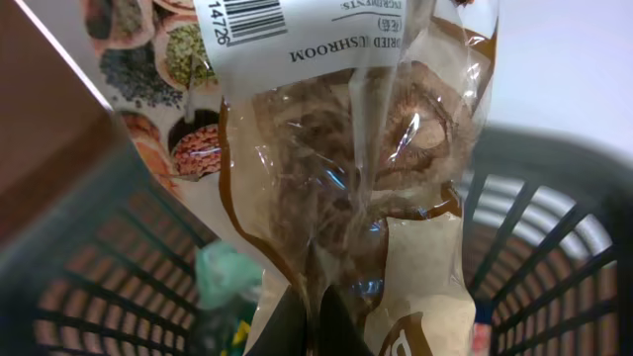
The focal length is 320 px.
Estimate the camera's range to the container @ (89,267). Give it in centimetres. roughly 29.7cm
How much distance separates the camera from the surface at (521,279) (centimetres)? roughly 28.9cm
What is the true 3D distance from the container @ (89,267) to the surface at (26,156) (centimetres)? roughly 72.7cm
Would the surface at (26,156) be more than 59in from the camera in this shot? no
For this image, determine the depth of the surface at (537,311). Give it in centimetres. roughly 27.9cm
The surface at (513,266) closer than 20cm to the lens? no
